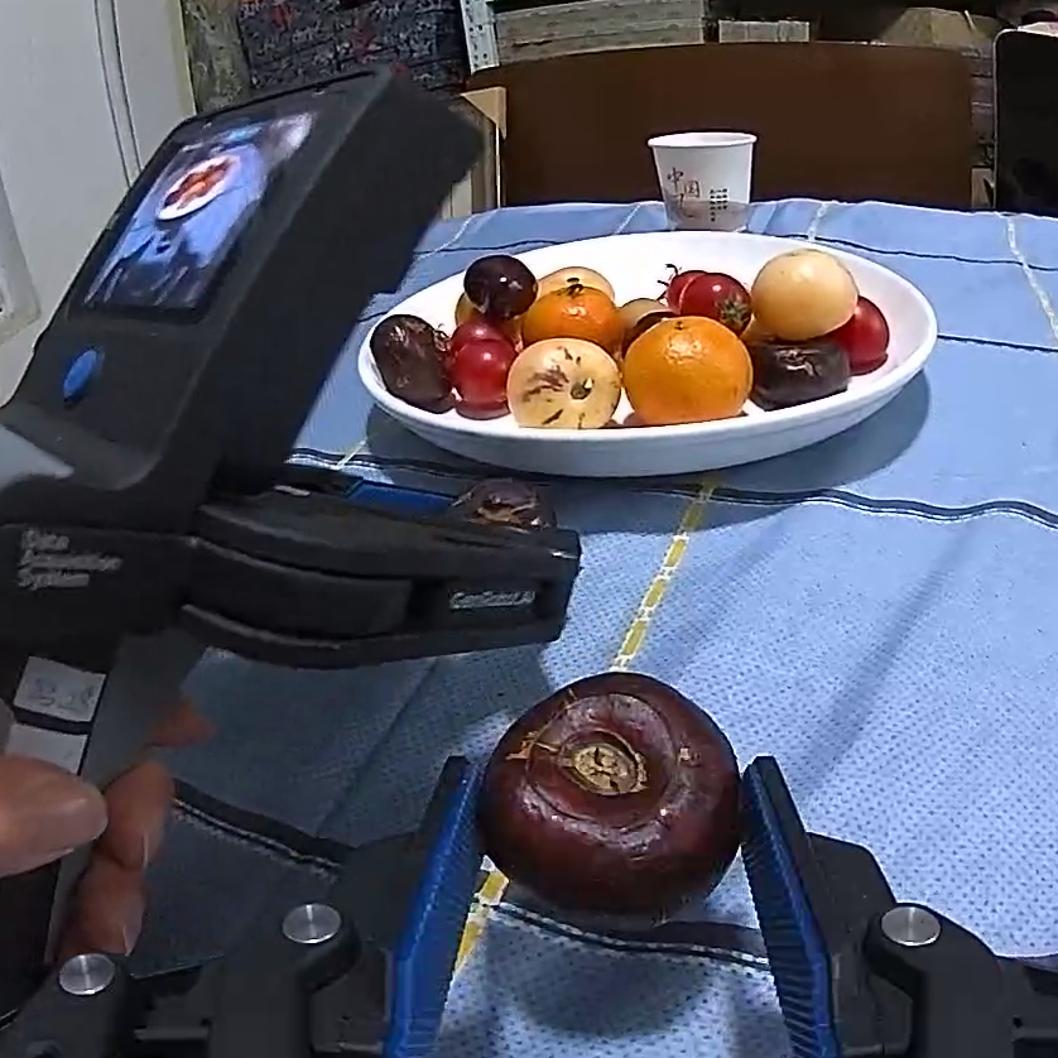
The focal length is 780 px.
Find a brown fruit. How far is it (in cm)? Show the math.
Location: (606, 801)
Endpoints: (509, 729), (723, 869)
Size in pixels = sqrt((723 - 509)^2 + (869 - 729)^2) = 256 px
Physical size: about 4.0 cm
Depth = focal length * physical size / size in pixels = 780 * 4.0 / 256 = 12.2 cm
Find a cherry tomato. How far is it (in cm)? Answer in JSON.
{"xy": [719, 299], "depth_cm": 28.5}
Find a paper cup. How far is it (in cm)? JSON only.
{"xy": [705, 168], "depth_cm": 45.7}
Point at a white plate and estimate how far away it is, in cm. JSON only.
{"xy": [634, 265], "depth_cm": 42.2}
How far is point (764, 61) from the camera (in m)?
1.07
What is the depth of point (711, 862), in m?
0.11
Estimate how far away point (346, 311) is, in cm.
11.3
